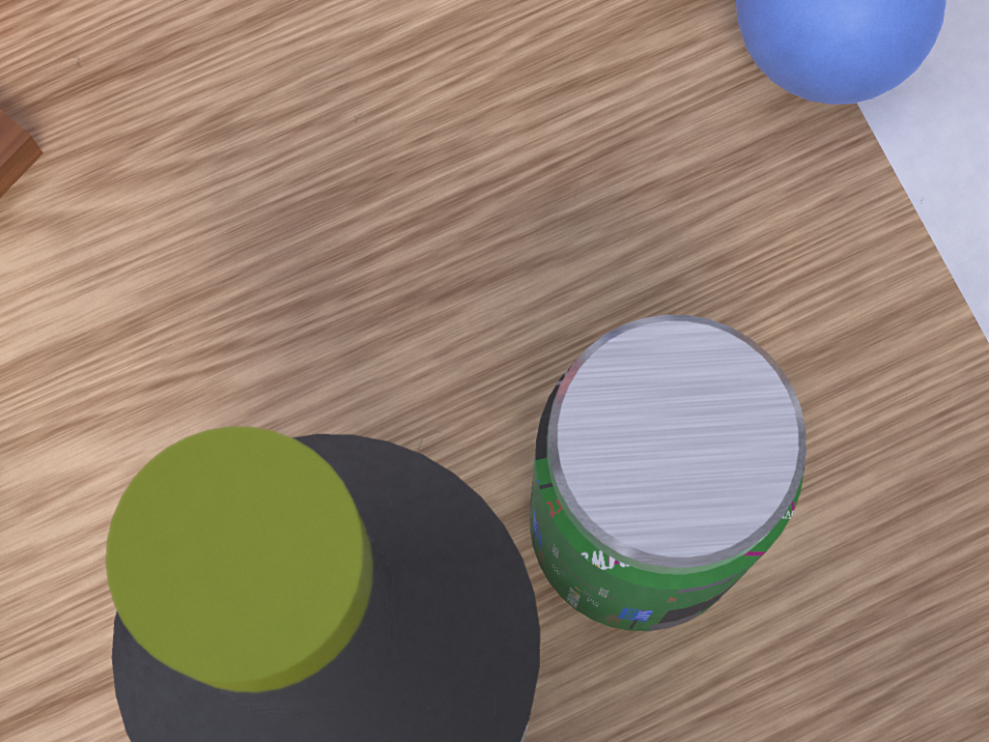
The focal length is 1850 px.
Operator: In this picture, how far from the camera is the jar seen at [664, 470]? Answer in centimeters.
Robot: 40.0
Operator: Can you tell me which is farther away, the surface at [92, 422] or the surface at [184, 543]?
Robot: surface at [92, 422]
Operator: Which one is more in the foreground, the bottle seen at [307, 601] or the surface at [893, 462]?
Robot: bottle seen at [307, 601]
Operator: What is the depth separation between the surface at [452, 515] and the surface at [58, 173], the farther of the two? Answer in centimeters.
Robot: 23.0
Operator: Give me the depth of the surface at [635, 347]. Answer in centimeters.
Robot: 40.6
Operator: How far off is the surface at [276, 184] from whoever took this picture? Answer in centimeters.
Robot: 54.3
